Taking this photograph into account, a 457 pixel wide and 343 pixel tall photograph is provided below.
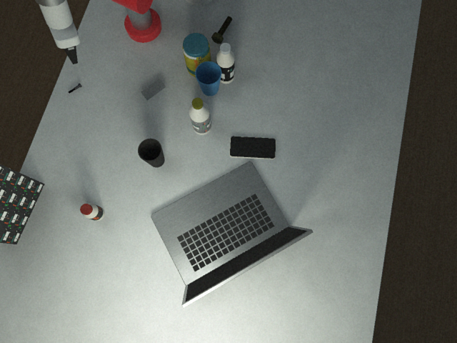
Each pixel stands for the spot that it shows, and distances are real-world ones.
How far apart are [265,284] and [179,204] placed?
338 millimetres

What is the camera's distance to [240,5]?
1.277 m

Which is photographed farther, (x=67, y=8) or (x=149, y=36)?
(x=149, y=36)

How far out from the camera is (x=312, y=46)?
1233 mm

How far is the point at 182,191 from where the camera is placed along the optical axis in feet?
3.653

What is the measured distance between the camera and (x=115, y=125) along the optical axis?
116.9 centimetres

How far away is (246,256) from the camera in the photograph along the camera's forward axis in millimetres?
970

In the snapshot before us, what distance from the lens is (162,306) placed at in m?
1.031

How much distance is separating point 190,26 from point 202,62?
219 mm

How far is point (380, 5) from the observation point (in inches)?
50.05

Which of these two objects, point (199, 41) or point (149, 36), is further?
point (149, 36)

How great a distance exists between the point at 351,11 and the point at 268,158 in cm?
60.9

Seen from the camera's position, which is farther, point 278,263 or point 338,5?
point 338,5

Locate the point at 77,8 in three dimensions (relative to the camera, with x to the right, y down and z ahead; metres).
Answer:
(-0.926, -1.000, 2.255)

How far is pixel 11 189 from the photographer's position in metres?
0.975

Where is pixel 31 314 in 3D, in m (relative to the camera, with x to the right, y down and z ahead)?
(-0.552, 0.401, 1.029)

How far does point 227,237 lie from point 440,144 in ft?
5.043
